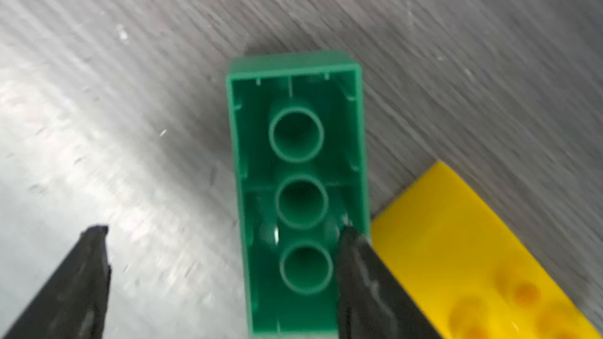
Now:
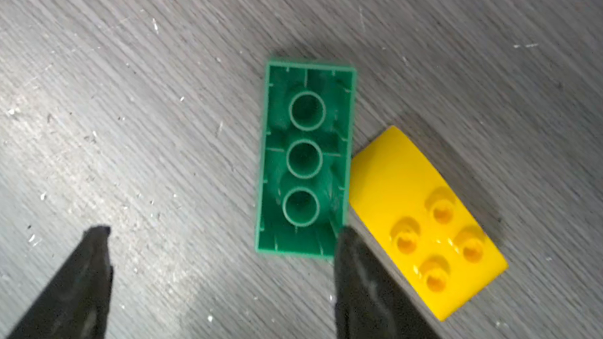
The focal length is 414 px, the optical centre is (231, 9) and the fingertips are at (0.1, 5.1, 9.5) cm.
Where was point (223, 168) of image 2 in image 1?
[221, 223]
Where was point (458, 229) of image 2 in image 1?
[543, 309]
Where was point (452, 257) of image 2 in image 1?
out of view
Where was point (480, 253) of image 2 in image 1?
out of view
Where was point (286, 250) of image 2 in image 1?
[292, 330]
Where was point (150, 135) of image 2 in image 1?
[122, 181]
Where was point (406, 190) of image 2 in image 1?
[469, 256]
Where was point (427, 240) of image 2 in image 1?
[502, 326]
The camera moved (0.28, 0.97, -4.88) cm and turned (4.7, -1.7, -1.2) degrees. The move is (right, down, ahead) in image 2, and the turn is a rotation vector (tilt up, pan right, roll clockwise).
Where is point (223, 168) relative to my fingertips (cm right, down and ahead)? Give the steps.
Same point in image 1: (221, 223)
Lens distortion: small
With the camera's turn undone = (221, 223) rotated by (-4.7, 1.7, 1.2) degrees = (228, 268)
Shift in y = 268 - 168 = 100 px
Pixels from centre = 268 - 9 = 259 px
Depth = (focal length * move down - pixels from centre * move ahead) / shift = (414 * 0.97 - 259 * (-4.88)) / 100 = (401.58 - (-1263.92)) / 100 = 1665.5 / 100 = 16.7 cm
Right of the camera ≈ -0.3 cm
Down from the camera ≈ 5.9 cm
From the fingertips = (right, down, depth) - fingertips = (-0.3, 5.9, 16.7) - (0.1, 5.1, 9.5) = (-0.4, 0.8, 7.2) cm
Would the fingertips close on that exact spot? no
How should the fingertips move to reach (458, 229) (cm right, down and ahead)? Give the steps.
Same point in image 1: (543, 309)
Lens distortion: small
With the camera's turn undone = (543, 309) rotated by (-4.7, 1.7, 1.2) degrees = (578, 380)
Shift in y = 380 - 229 = 151 px
Pixels from centre = 380 - 9 = 371 px
Depth = (focal length * move down - pixels from centre * move ahead) / shift = (414 * 0.97 - 371 * (-4.88)) / 151 = (401.58 - (-1810.48)) / 151 = 2212.06 / 151 = 14.6 cm
Right of the camera ≈ 8.0 cm
Down from the camera ≈ 7.2 cm
From the fingertips = (right, down, depth) - fingertips = (8.0, 7.2, 14.6) - (0.1, 5.1, 9.5) = (7.9, 2.1, 5.1) cm
Would the fingertips close on that exact spot? no
